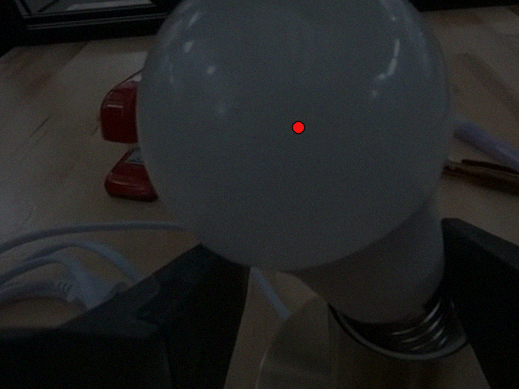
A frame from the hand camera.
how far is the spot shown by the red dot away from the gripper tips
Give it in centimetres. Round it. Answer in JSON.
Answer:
{"estimate_cm": 6}
